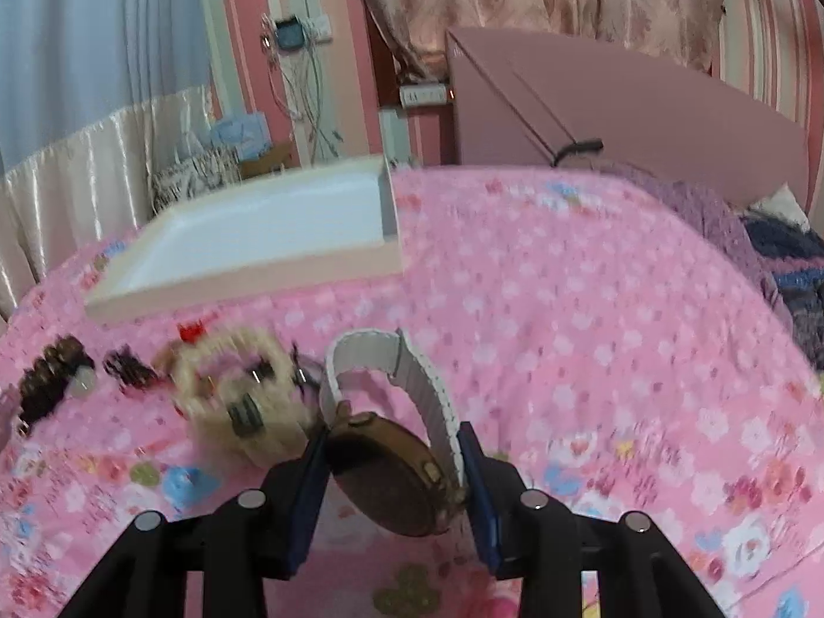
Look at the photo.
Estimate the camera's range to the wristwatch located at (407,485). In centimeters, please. 9.3cm
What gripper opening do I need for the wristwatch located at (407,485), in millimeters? 40mm
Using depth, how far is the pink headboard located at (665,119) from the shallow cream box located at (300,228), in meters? 1.249m
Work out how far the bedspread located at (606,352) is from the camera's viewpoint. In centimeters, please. 20.6cm
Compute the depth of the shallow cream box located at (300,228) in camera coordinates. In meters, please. 0.379m
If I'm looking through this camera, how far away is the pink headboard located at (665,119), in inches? 30.4in
